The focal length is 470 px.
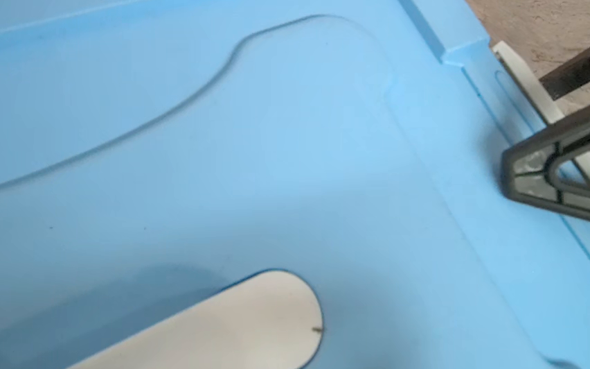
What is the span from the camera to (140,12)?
0.481ft

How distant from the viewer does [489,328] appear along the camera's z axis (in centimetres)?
13.4

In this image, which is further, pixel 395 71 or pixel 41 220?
pixel 395 71

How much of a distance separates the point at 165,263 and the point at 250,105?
0.051 meters

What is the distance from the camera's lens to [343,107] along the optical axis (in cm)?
15.0

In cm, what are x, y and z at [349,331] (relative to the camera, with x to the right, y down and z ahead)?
(1.4, 3.6, 12.4)

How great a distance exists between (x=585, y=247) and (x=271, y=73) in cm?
11.4

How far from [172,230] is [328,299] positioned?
0.045 metres

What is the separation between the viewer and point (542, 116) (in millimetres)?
173

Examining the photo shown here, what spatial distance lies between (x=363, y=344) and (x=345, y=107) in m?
0.067

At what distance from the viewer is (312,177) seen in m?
0.139

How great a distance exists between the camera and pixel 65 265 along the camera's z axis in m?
0.115

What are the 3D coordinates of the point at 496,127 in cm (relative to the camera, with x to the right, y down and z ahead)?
(7.1, -1.9, 16.4)

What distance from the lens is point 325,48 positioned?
0.158 metres

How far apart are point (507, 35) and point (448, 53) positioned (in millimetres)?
330

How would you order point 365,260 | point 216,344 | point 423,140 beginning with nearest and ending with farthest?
point 216,344 < point 365,260 < point 423,140

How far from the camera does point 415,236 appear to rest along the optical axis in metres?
0.139

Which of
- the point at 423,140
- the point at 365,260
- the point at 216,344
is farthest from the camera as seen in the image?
the point at 423,140

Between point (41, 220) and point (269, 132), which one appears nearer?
point (41, 220)

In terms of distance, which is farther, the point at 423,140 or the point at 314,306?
the point at 423,140

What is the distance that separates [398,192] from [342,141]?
23 millimetres

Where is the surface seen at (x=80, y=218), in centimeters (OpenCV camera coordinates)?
(-5.5, 0.8, 12.0)

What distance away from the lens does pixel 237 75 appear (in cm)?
14.6
